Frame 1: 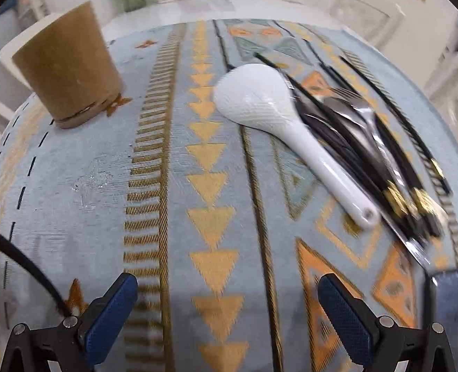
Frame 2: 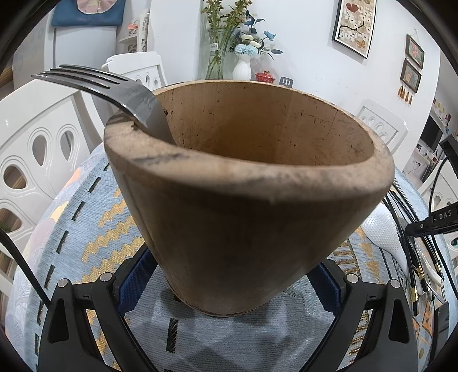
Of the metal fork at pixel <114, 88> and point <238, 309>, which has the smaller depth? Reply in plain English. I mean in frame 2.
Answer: The metal fork at pixel <114, 88> is nearer.
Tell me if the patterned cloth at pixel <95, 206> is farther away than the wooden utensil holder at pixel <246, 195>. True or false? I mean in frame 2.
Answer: true
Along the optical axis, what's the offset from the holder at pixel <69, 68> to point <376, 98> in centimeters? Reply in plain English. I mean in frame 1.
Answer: Point <376, 98> is farther by 7.2 centimeters.
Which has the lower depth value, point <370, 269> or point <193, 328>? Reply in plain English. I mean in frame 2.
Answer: Point <193, 328> is in front.
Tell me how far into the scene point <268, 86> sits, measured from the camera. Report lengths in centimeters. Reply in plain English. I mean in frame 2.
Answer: I'd estimate 8.1 centimeters.
